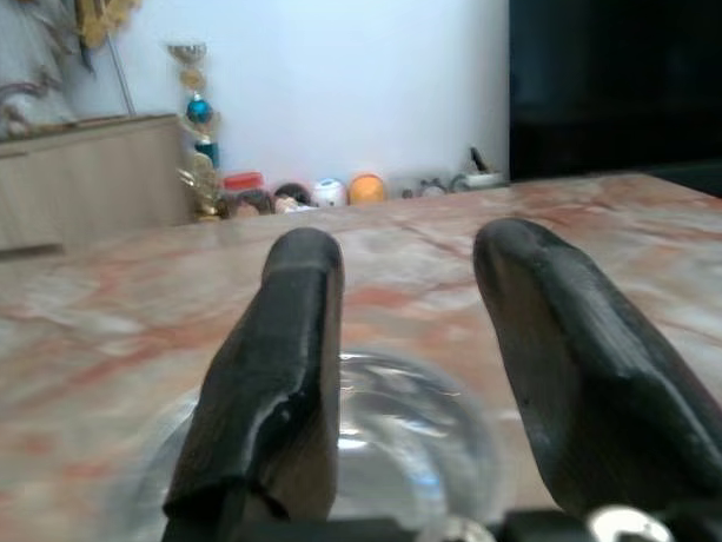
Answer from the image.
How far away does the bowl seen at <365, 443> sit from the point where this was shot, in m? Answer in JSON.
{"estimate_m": 0.258}
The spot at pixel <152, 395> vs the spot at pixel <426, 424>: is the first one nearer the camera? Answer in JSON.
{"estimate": false}
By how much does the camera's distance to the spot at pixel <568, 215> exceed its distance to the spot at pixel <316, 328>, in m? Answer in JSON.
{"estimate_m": 0.538}
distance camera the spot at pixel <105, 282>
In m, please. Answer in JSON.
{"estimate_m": 0.585}
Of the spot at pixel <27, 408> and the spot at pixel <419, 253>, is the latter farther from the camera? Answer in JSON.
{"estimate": true}
